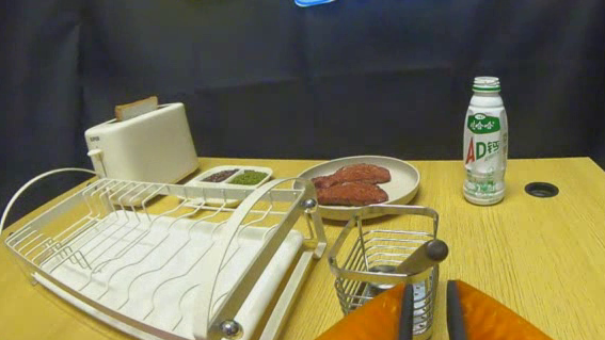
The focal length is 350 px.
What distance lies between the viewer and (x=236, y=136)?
2.674ft

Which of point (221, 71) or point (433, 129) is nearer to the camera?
point (433, 129)

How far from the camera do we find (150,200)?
0.63 meters

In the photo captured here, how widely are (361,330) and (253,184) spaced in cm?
52.4

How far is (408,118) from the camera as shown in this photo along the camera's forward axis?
643mm

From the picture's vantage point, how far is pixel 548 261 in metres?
0.27

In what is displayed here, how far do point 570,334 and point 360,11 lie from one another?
2.198 ft

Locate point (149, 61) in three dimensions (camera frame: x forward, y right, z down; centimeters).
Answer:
(84.6, -44.0, -31.2)

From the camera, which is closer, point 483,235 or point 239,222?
point 239,222

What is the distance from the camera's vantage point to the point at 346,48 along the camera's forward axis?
64.6cm

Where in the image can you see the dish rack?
(159, 258)

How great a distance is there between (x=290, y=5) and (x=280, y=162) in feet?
1.24

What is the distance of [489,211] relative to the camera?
1.338ft

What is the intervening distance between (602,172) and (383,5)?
543 mm

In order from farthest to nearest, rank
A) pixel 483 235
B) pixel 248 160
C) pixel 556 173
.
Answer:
pixel 248 160
pixel 556 173
pixel 483 235

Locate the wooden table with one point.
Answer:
(587, 274)

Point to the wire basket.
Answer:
[386,262]

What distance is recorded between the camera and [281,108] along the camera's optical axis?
2.448 feet

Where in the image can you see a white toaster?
(143, 142)

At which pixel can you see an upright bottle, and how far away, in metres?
(484, 142), 0.398 metres

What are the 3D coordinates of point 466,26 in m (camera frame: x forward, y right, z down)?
(0.536, 0.283, -0.307)

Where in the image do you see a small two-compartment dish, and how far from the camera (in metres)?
(233, 176), 0.666 metres

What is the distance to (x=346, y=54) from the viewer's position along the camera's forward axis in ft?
2.14
